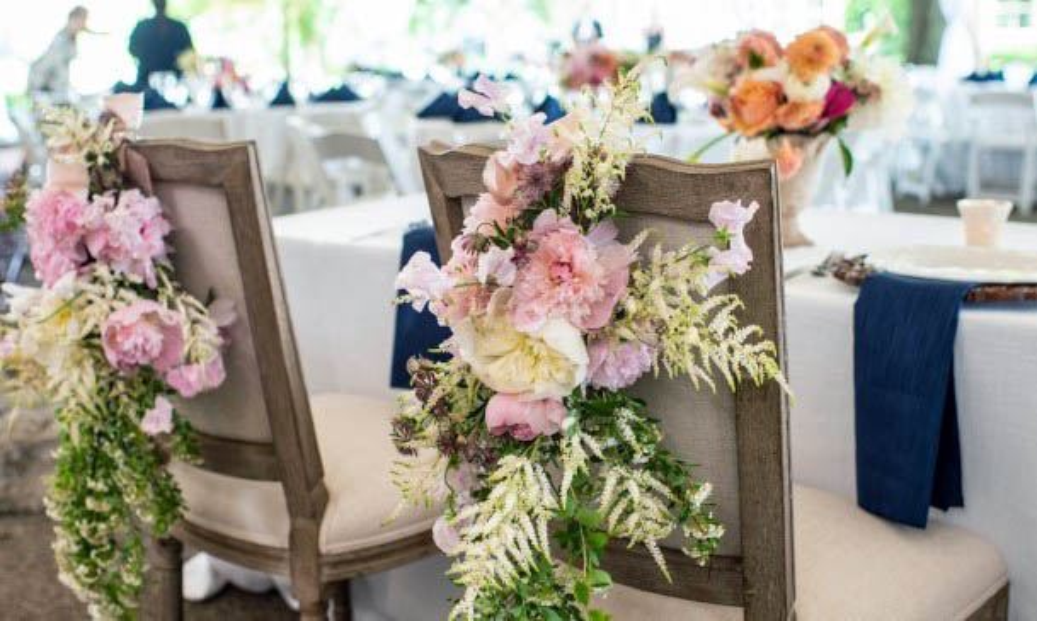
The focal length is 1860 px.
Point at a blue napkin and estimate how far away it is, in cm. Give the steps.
Location: (906, 397)
Edge pixels: (905, 276), (908, 524)
Apparent size = √((908 − 905)² + (524 − 276)²) = 248 px
True size ≈ 34.2 cm
Distance from the camera = focal length × true size ÷ apparent size = 1860 × 34.2 ÷ 248 = 256.5 cm
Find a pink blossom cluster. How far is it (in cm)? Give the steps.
Location: (96, 233)
Edge pixels: (26, 230), (164, 237)
Apparent size = √((164 − 26)² + (237 − 230)²) = 138 px
True size ≈ 19.8 cm
Distance from the camera = focal length × true size ÷ apparent size = 1860 × 19.8 ÷ 138 = 266.9 cm
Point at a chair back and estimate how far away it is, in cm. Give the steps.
Location: (261, 327)
Edge pixels: (196, 143), (292, 514)
Apparent size = √((292 − 196)² + (514 − 143)²) = 383 px
True size ≈ 55.8 cm
Distance from the camera = focal length × true size ÷ apparent size = 1860 × 55.8 ÷ 383 = 271.0 cm
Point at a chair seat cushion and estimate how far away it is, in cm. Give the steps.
Location: (343, 478)
Edge pixels: (186, 516), (397, 455)
Apparent size = √((397 − 186)² + (516 − 455)²) = 220 px
True size ≈ 33.9 cm
Distance from the camera = focal length × true size ÷ apparent size = 1860 × 33.9 ÷ 220 = 286.6 cm
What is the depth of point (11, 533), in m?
4.167
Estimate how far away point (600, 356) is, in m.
2.143
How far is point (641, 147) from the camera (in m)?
2.174
